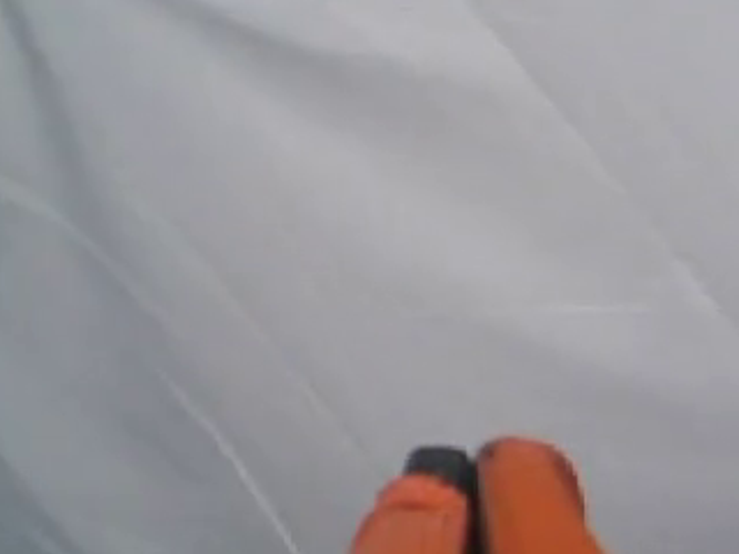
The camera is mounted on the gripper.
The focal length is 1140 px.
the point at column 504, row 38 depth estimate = 30.6 inches
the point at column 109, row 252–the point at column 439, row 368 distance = 10.6 inches
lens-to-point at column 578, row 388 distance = 30.7 inches
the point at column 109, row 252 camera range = 34.7 inches
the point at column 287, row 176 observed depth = 32.7 inches
